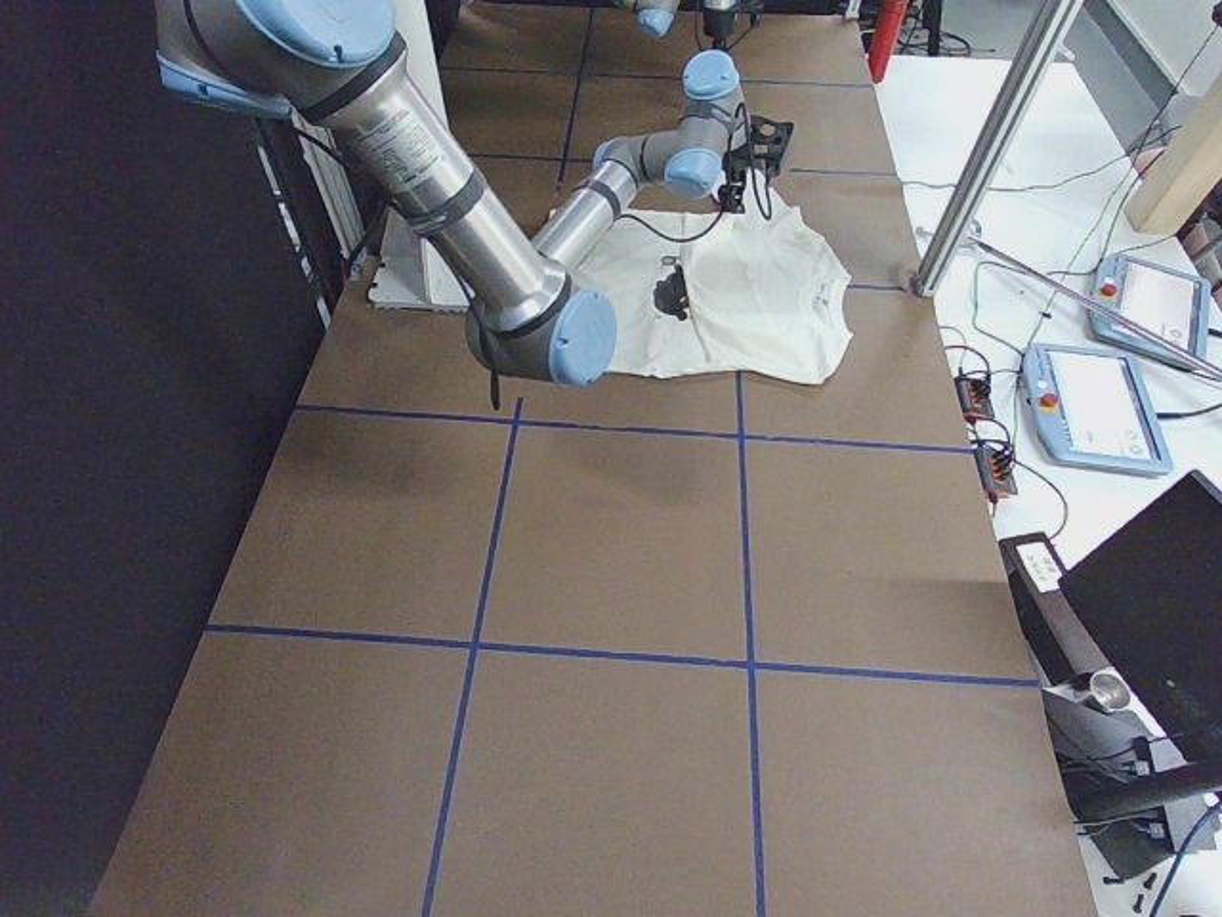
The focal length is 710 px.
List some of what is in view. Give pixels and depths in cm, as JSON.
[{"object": "silver metal cup", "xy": [1104, 690], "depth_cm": 106.6}, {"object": "black monitor", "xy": [1148, 597], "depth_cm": 87.5}, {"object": "aluminium frame post", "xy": [1039, 60], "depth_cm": 104.2}, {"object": "red cylinder", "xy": [881, 50], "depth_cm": 204.6}, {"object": "wooden beam", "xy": [1186, 169], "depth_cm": 158.6}]
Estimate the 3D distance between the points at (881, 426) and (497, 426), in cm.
68.1
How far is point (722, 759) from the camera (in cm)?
93.5
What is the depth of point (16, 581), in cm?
74.5
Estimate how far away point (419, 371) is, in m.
1.32
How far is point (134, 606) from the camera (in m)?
0.94
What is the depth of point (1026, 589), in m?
1.11
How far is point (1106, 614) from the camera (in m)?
0.95
